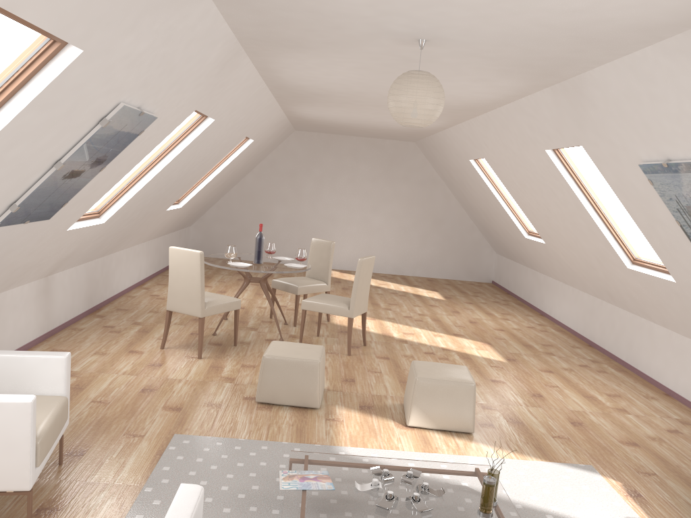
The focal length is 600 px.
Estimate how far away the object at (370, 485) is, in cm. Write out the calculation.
Edge pixels: (355, 487), (381, 483)
Physical size ~ 13.5 cm
Apparent size = sqrt((381 - 355)**2 + (487 - 483)**2) = 26 px
Depth = focal length * physical size / apparent size = 600 * 13.5 / 26 = 311.5 cm
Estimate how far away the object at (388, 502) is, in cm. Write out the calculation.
Edge pixels: (392, 490), (377, 507)
Physical size ~ 11.2 cm
Apparent size = sqrt((392 - 377)**2 + (507 - 490)**2) = 23 px
Depth = focal length * physical size / apparent size = 600 * 11.2 / 23 = 292.2 cm
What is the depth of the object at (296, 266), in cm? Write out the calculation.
Edge pixels: (284, 265), (307, 266)
Physical size ~ 24.6 cm
Apparent size = sqrt((307 - 284)**2 + (266 - 265)**2) = 23 px
Depth = focal length * physical size / apparent size = 600 * 24.6 / 23 = 641.7 cm
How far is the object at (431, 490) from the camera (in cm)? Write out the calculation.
Edge pixels: (415, 486), (445, 492)
Physical size ~ 15.7 cm
Apparent size = sqrt((445 - 415)**2 + (492 - 486)**2) = 31 px
Depth = focal length * physical size / apparent size = 600 * 15.7 / 31 = 303.9 cm
